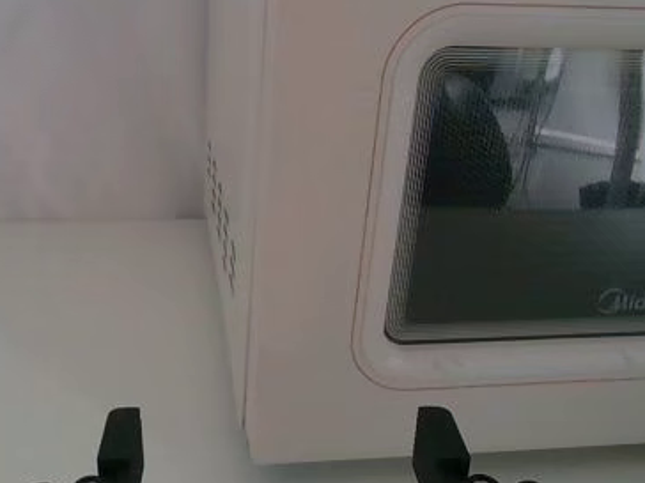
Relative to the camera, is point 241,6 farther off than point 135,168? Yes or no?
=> no
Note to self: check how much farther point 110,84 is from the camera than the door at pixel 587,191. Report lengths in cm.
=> 21.4 cm
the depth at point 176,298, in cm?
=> 47.1 cm
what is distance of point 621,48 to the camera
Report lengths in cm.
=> 26.1 cm
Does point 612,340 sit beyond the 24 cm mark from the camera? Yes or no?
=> yes
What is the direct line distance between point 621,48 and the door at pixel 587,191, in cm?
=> 6.2 cm
